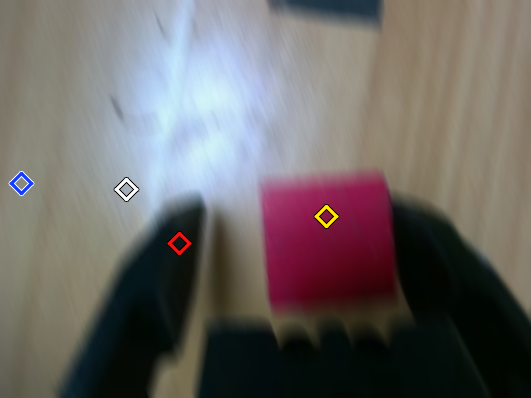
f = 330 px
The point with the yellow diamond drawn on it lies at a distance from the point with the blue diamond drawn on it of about 13.2cm.
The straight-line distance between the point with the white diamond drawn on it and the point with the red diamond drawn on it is 6.2cm.
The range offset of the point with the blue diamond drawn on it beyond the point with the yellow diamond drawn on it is 4.1cm.
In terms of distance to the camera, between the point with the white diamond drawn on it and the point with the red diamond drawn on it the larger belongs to the point with the white diamond drawn on it.
